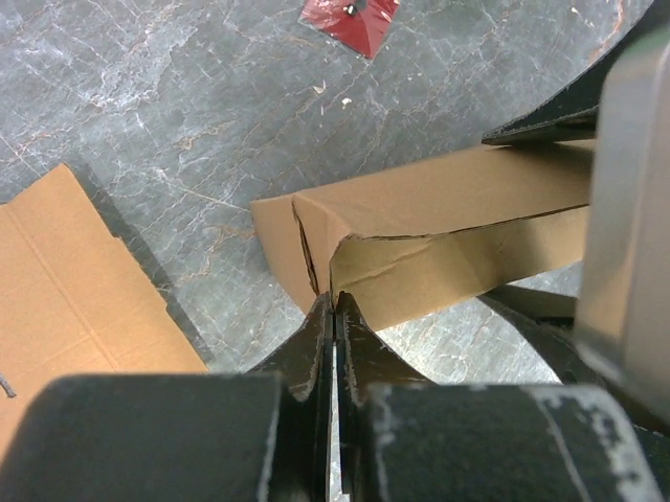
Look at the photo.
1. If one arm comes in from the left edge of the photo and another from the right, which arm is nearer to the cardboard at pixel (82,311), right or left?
left
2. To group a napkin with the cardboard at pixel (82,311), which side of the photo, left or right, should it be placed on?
left
